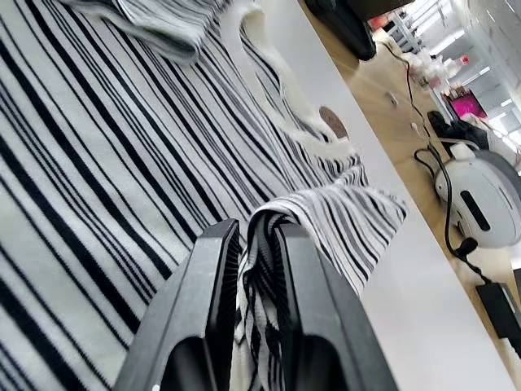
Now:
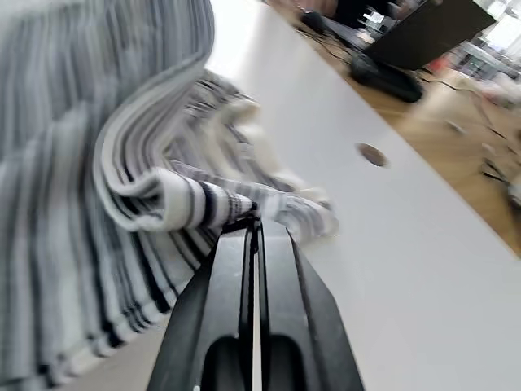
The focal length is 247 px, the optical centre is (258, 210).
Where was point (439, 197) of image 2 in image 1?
[391, 187]
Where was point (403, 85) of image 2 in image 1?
[358, 34]
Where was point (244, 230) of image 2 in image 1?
on the gripper
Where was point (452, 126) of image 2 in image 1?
[390, 96]
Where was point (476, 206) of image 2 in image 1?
[414, 196]
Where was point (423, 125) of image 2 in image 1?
[370, 91]
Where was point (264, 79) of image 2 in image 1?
out of view
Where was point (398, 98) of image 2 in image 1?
[349, 51]
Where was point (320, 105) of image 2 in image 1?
[270, 28]
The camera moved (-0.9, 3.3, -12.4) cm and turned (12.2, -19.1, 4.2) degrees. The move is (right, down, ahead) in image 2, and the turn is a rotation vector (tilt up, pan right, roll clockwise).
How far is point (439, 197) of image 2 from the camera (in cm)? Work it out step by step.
Same point in image 1: (391, 187)
Lens distortion: small
Corrected for the turn = (391, 187) rotated by (-12.2, 19.1, -4.2) degrees = (525, 225)
Shift in x = 525 - 439 = 86 px
Pixels from centre = 525 - 258 = 267 px
Depth = (focal length * move right - pixels from centre * move ahead) / shift = (247 * (-0.9) - 267 * (-12.4)) / 86 = (-222.3 - (-3310.8)) / 86 = 3088.5 / 86 = 35.9 cm
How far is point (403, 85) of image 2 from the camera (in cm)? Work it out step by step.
Same point in image 1: (358, 34)
Lens distortion: small
Corrected for the turn = (358, 34) rotated by (-12.2, 19.1, -4.2) degrees = (437, 69)
Shift in x = 437 - 403 = 34 px
Pixels from centre = 437 - 258 = 179 px
Depth = (focal length * move right - pixels from centre * move ahead) / shift = (247 * (-0.9) - 179 * (-12.4)) / 34 = (-222.3 - (-2219.6)) / 34 = 1997.3 / 34 = 58.7 cm
